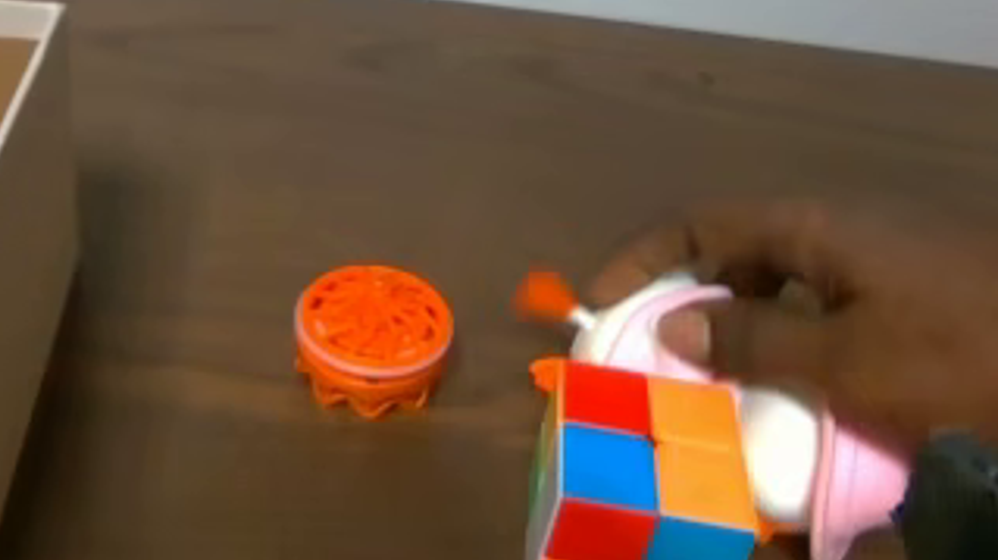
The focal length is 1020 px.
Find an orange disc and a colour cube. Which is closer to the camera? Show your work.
Orange disc: at (376, 326), depth ≈ 32.9 cm
Colour cube: at (649, 530), depth ≈ 24.5 cm
Compare the depths: 24.5 < 32.9
Answer: colour cube
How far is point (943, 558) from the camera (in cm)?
8.9
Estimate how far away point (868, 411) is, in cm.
26.2
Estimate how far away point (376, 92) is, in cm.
50.8
